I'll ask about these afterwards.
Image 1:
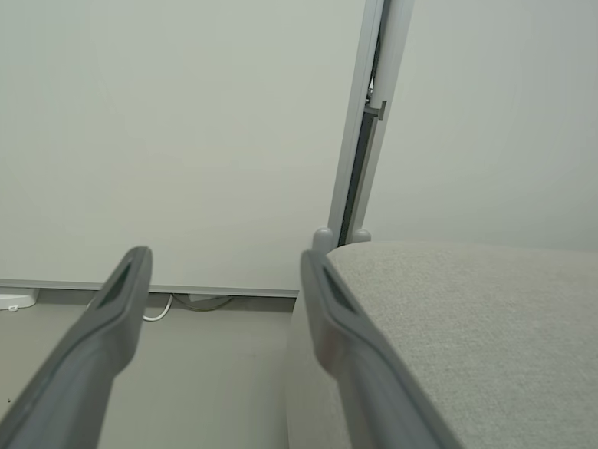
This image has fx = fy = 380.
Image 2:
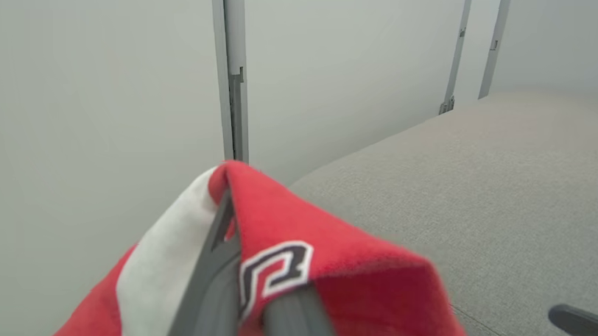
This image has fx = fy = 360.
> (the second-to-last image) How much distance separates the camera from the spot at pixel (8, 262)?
72.7 cm
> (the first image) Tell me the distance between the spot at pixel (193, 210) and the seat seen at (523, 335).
58.1 cm
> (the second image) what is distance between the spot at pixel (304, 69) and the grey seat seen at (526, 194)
50.6 cm
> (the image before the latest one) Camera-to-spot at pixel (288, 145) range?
72.0 cm
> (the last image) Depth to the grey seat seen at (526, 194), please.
59.1 cm
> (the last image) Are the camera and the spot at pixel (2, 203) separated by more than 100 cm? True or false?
false
